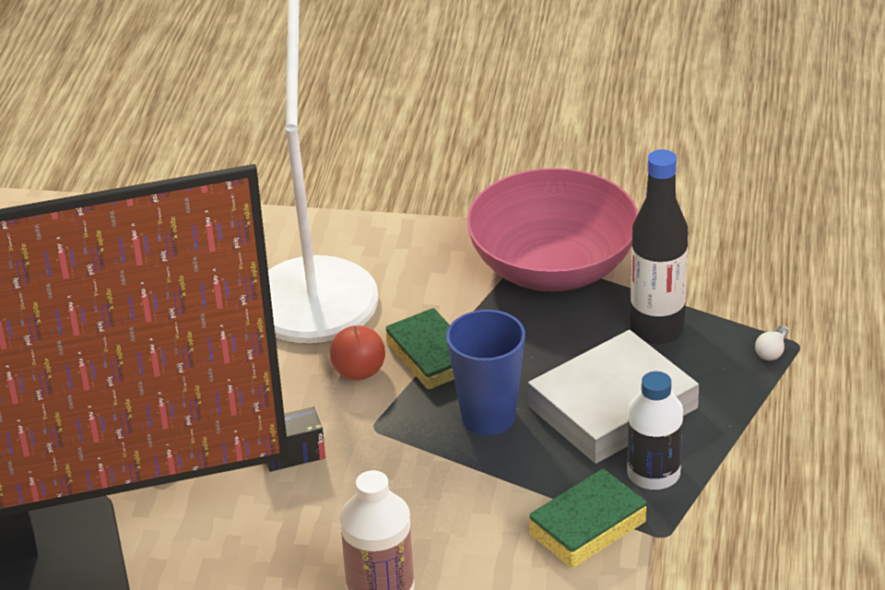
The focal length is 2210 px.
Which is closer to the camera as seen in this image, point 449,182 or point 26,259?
point 26,259

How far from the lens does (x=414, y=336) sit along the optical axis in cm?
243.1

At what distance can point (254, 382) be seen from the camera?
6.983ft

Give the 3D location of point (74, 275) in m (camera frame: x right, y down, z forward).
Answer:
(-0.333, -0.018, 1.999)

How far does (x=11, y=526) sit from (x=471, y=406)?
48.7cm

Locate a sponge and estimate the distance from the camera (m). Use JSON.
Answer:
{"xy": [423, 347], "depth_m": 2.416}

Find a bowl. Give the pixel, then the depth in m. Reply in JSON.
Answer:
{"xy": [552, 228], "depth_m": 2.599}

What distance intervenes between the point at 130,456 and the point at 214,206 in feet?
0.98

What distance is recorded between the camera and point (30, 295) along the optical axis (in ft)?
6.56

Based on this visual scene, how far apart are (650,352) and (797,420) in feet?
3.73

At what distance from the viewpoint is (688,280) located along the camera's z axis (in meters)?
3.74

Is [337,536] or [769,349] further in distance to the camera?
[769,349]

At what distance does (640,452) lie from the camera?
223.8cm

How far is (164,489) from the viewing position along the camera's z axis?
2.29 meters

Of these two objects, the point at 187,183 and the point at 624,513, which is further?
the point at 624,513

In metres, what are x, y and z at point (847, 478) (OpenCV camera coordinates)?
(0.614, 0.279, 3.349)

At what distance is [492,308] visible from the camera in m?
2.50

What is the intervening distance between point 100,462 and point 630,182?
1974 millimetres

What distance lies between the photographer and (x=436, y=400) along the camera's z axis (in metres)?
2.38
